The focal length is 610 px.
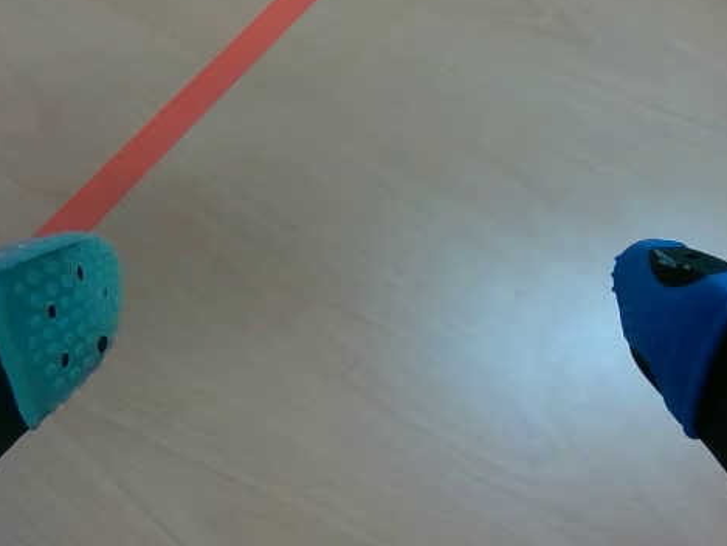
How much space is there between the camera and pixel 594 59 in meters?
0.358

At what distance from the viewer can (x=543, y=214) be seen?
1.048ft

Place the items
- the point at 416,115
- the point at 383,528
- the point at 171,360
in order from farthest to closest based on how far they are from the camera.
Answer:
1. the point at 416,115
2. the point at 171,360
3. the point at 383,528

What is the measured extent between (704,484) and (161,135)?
32.2 cm

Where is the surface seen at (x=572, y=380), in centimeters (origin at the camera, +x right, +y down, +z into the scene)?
(10.1, 5.2, 28.8)

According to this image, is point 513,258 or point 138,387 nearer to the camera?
point 138,387

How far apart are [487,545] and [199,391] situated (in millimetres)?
144

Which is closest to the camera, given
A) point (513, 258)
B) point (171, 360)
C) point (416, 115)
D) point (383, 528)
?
point (383, 528)

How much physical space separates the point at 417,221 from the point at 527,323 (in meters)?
0.077

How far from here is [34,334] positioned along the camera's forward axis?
9.6cm

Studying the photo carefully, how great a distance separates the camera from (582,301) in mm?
303

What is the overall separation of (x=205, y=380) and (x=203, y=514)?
0.184 feet

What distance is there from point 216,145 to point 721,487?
0.996ft

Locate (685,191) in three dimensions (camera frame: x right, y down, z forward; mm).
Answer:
(184, -46, 327)

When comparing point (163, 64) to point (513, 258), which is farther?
point (163, 64)

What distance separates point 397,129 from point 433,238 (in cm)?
6.8

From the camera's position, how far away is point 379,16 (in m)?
0.365

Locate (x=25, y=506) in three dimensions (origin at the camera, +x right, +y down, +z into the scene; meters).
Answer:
(-0.137, 0.095, 0.264)

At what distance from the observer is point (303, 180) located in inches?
12.70

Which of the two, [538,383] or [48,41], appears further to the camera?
[48,41]

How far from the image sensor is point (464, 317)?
298 mm

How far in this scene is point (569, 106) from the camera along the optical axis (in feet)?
1.132

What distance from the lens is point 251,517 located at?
264 millimetres
